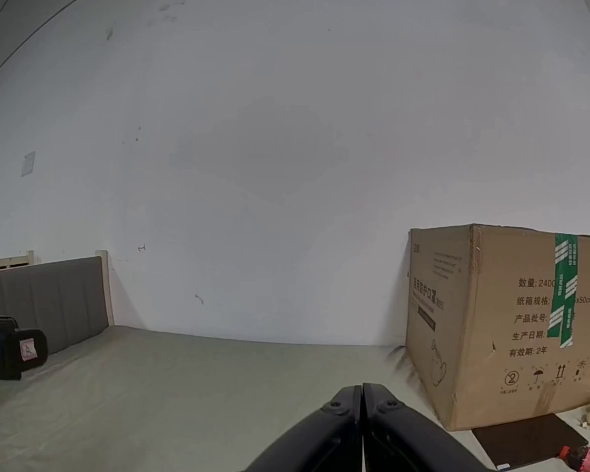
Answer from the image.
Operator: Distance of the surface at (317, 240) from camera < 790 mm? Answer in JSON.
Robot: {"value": false}
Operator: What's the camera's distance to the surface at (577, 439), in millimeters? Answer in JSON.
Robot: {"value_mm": 285}
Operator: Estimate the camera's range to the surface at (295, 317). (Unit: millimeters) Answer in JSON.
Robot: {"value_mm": 1169}
